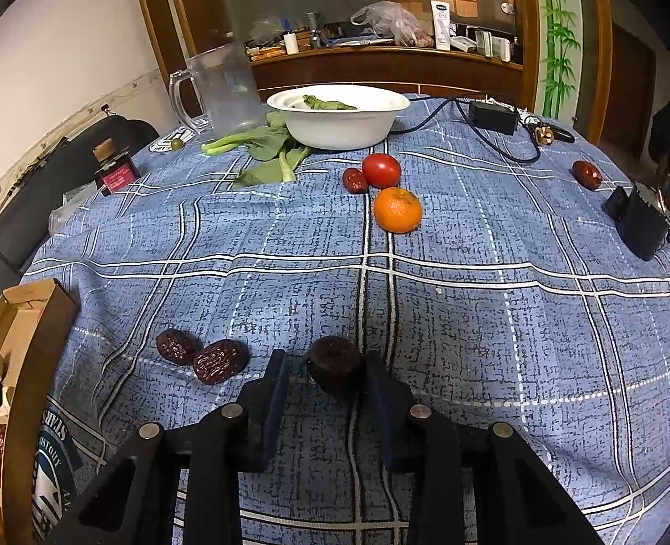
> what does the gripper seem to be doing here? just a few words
picking up a small dark object
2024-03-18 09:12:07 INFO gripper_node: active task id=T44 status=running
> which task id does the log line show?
task id T44
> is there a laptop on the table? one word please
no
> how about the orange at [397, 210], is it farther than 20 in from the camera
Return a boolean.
False
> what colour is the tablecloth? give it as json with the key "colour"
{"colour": "blue"}
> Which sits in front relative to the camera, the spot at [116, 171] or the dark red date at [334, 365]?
dark red date
